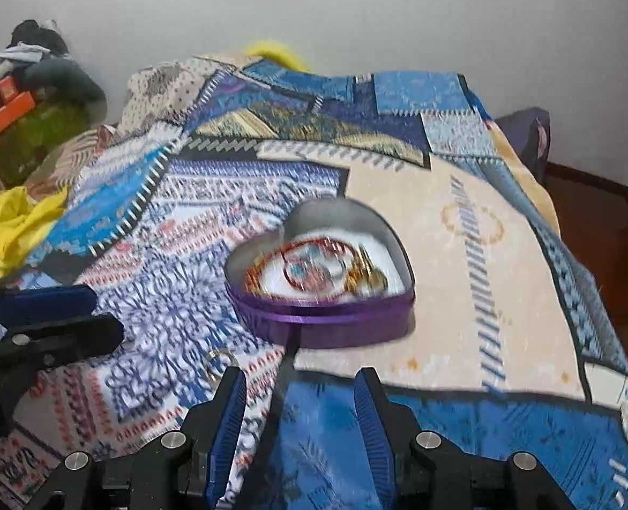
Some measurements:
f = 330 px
[request] Which object lies further away from the lens, the spot at column 483, row 268 or the spot at column 154, row 471?
[reply] spot at column 483, row 268
[request] the depth at the spot at column 168, row 250? (Unit: m) Leave out the unit.
[reply] 0.232
[request] Please estimate how far the spot at column 483, row 268 lies from the spot at column 95, row 317. (Unit: m) Leave out the unit.
[reply] 0.220
